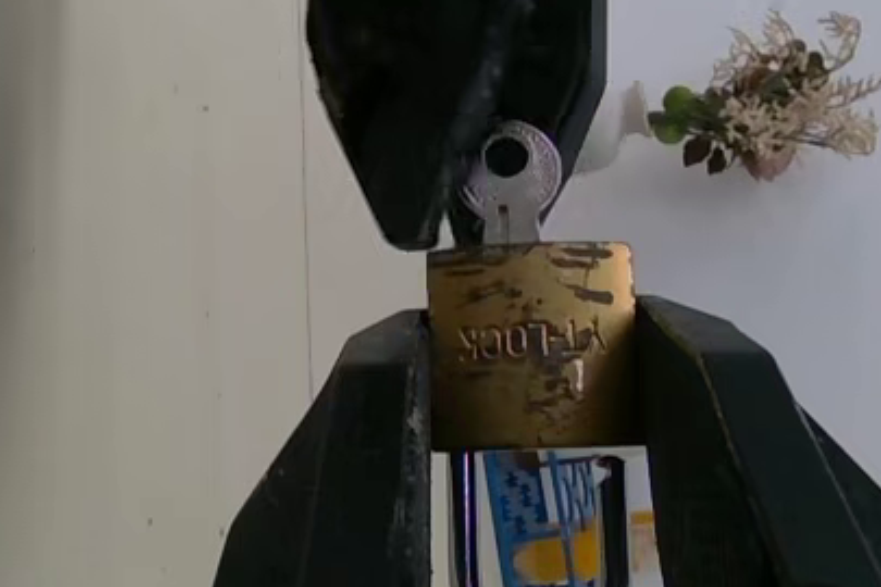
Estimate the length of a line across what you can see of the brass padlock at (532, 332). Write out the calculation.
Real span ≈ 2.3 cm
Edges: (530, 243), (535, 448)
Span in pixels = sqrt((535 - 530)^2 + (448 - 243)^2) = 205 px
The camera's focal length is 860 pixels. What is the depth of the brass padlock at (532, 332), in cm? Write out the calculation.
Depth = focal length * real span / span in pixels = 860 * 2.3 / 205 = 9.6 cm
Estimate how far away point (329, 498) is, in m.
0.068
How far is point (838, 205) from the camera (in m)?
0.691
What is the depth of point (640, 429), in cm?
9.5
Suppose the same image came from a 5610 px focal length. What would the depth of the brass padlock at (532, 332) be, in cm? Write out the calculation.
Depth = focal length * real span / span in pixels = 5610 * 2.3 / 205 = 62.9 cm
